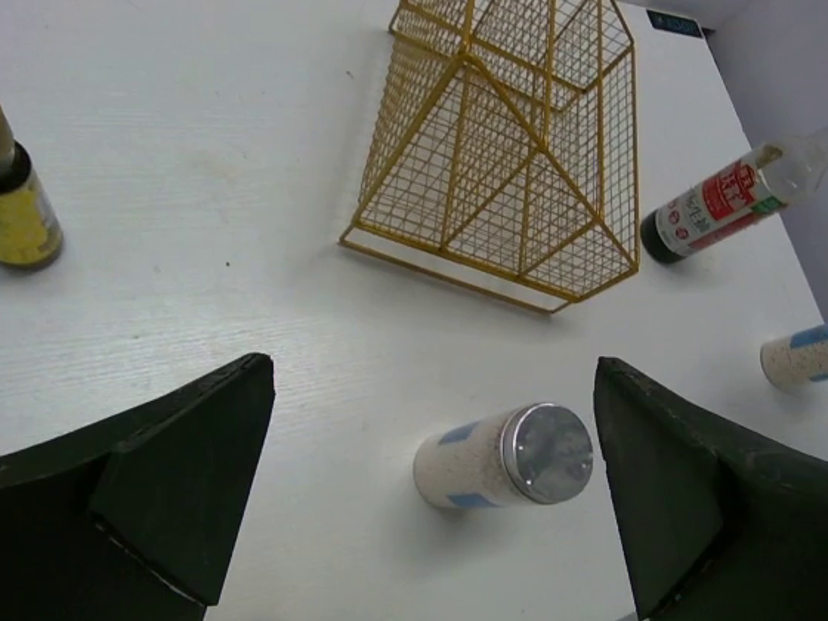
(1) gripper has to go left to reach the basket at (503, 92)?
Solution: No
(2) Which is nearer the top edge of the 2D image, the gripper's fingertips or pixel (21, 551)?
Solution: The gripper's fingertips
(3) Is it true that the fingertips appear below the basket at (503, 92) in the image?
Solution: Yes
